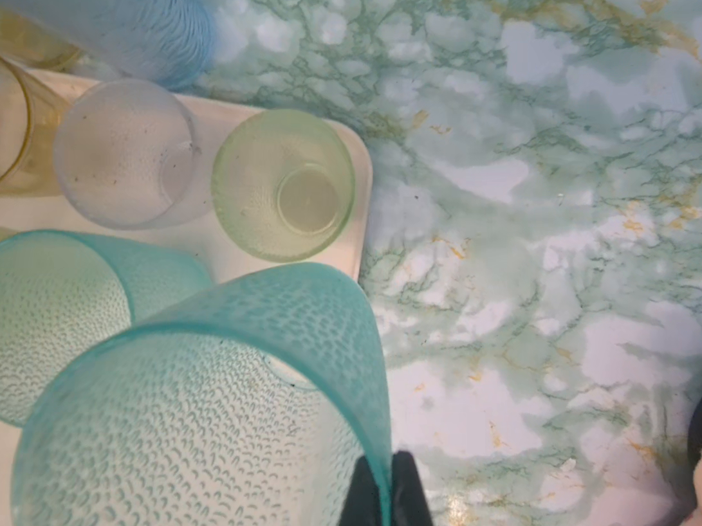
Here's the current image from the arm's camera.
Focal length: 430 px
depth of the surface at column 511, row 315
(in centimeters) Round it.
29

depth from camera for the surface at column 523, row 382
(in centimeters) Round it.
29

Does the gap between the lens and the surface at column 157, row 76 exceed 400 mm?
nope

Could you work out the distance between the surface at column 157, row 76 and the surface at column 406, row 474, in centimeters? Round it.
28

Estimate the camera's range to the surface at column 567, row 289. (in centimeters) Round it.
29

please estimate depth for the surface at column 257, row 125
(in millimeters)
218

